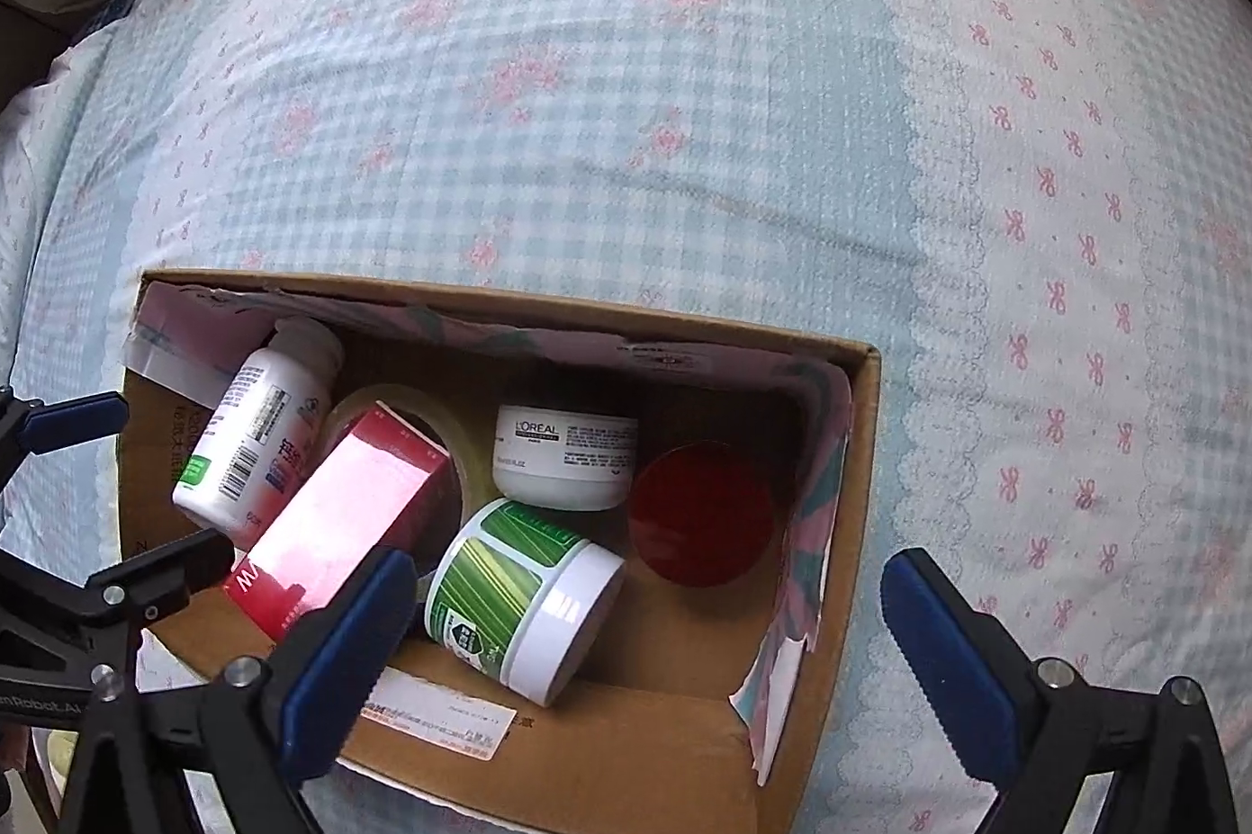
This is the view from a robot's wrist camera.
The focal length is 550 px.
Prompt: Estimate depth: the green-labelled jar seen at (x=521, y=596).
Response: Approximately 6.8 inches

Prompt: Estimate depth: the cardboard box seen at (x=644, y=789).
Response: Approximately 6.2 inches

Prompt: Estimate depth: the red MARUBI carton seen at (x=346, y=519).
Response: Approximately 7.2 inches

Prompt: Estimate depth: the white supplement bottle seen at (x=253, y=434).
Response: Approximately 7.2 inches

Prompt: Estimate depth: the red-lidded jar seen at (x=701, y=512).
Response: Approximately 7.5 inches

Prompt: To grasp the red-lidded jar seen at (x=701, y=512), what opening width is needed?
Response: Approximately 2.1 inches

